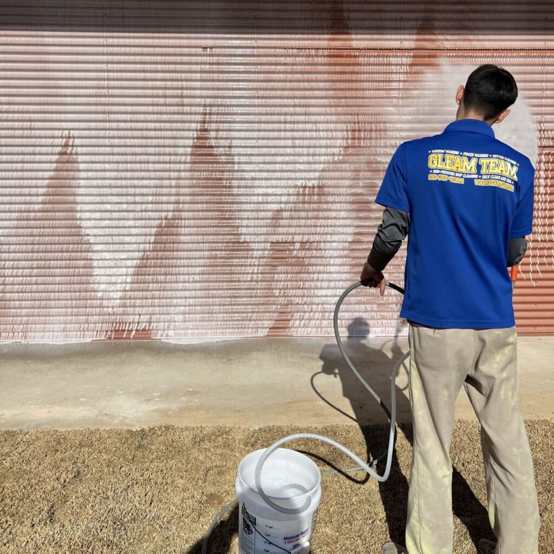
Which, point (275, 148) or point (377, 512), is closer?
point (377, 512)

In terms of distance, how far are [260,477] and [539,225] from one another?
419 centimetres

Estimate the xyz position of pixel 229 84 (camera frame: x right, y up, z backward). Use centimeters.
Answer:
(-44, 178, -500)

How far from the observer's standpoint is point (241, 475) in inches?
82.9

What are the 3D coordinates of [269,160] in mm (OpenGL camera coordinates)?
(-74, 1099, -5098)

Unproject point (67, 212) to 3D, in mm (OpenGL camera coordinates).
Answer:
(-1950, 603, -5043)

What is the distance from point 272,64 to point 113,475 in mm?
3777

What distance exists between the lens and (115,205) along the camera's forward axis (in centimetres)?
508

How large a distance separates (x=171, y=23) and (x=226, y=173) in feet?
4.66

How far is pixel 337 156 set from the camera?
5113mm

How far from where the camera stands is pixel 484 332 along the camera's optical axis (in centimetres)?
210

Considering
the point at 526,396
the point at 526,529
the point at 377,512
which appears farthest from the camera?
the point at 526,396

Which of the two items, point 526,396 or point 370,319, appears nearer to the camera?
point 526,396

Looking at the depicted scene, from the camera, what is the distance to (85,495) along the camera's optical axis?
8.80ft

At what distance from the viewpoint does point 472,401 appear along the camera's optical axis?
2.21 m

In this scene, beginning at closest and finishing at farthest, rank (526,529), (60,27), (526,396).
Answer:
1. (526,529)
2. (526,396)
3. (60,27)

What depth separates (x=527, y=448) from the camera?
212 cm

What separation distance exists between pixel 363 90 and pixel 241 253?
191 cm

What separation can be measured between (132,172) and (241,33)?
1.62 meters

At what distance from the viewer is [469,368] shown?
2137 mm

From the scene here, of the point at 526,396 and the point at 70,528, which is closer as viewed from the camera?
the point at 70,528

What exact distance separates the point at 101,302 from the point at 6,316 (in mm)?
898

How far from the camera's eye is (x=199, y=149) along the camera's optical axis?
5031 mm
